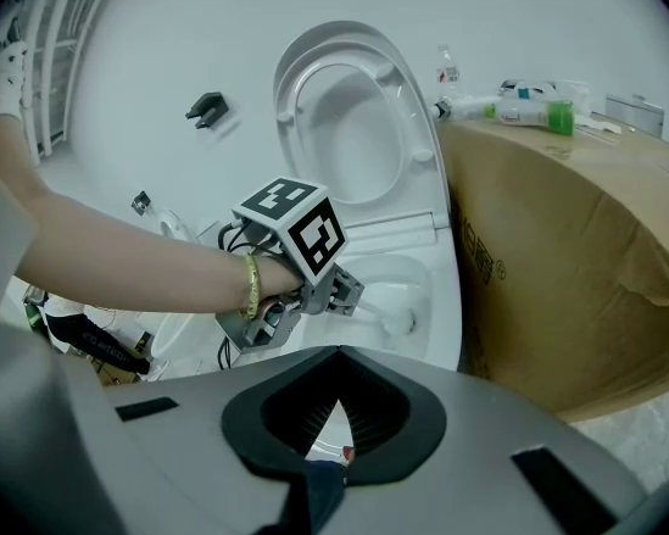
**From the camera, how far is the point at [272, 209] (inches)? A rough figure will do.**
5

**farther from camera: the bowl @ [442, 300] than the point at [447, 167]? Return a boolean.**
False

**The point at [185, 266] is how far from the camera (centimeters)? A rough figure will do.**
13

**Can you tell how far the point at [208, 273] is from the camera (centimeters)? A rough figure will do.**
14

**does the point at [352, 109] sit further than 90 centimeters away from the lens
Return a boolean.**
False

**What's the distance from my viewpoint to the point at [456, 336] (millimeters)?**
247

